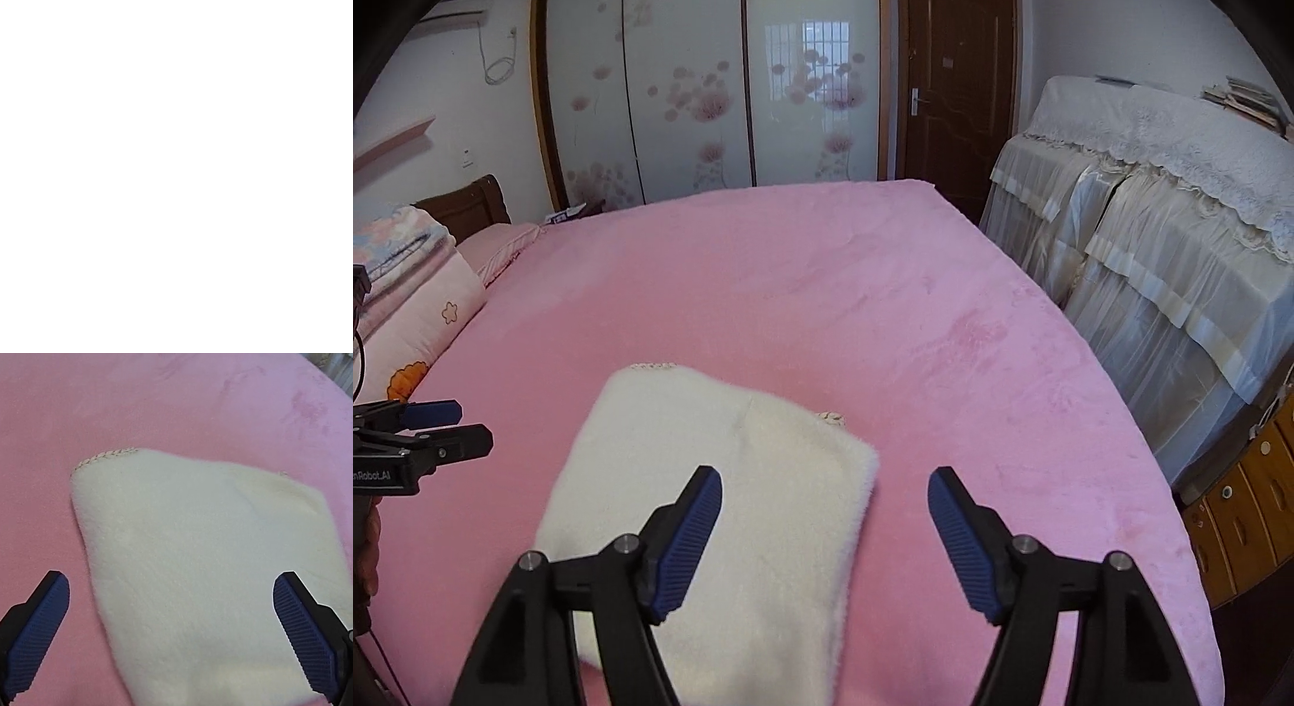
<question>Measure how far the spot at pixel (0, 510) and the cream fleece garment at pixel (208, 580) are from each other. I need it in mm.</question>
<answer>273mm</answer>
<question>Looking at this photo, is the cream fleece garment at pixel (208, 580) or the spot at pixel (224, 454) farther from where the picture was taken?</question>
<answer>the spot at pixel (224, 454)</answer>
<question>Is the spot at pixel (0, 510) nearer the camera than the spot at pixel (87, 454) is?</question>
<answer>yes</answer>
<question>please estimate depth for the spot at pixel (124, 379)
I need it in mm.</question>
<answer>518mm</answer>
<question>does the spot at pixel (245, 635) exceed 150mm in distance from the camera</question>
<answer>yes</answer>
